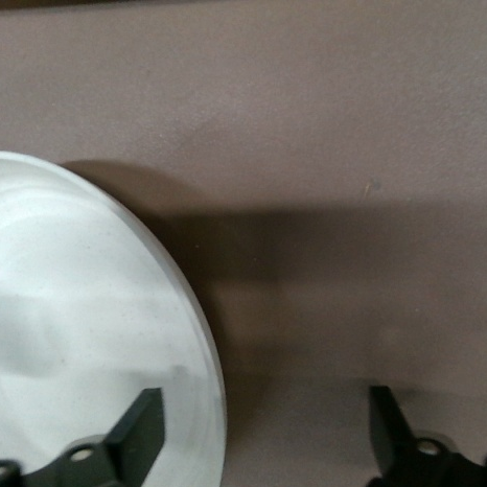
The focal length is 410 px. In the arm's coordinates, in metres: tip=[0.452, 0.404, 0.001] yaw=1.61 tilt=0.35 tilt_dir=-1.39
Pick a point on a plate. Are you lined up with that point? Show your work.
Plate: pixel (50, 312)
Spot straight below the gripper: (268, 397)
Error right in the image ≈ -0.111 m
Error up in the image ≈ 0.026 m
Image right, in the arm's axes = (cos(yaw), sin(yaw)) = (cos(1.61), sin(1.61)) = (-0.039, 0.999)
Image up, in the arm's axes = (-sin(yaw), cos(yaw)) = (-0.999, -0.039)
Move = error right · image right + error up · image up = -0.111 · (-0.039, 0.999) + 0.026 · (-0.999, -0.039) = (-0.022, -0.112) m
Target = tip + move = (0.452, 0.404) + (-0.022, -0.112) = (0.430, 0.292) m
Length of the move = √((-0.022)² + (-0.112)²) = 0.114 m
Lined up (within 0.02 m)? 0.114 ≥ 0.02, so no
